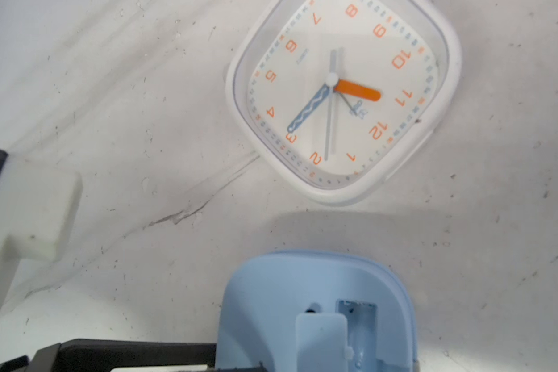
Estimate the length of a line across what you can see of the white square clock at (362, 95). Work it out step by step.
Physical size ≈ 9.1 cm
Edges: (264, 11), (421, 145)
Size in pixels = √((421 − 264)² + (145 − 11)²) = 206 px
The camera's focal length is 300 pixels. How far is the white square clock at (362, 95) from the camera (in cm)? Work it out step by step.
Depth = focal length × physical size ÷ size in pixels = 300 × 9.1 ÷ 206 = 13.3 cm
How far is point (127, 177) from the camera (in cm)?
23.2
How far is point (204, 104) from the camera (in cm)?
21.0
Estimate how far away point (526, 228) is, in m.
0.137
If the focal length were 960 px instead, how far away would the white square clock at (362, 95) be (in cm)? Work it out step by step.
Depth = focal length × physical size ÷ size in pixels = 960 × 9.1 ÷ 206 = 42.4 cm
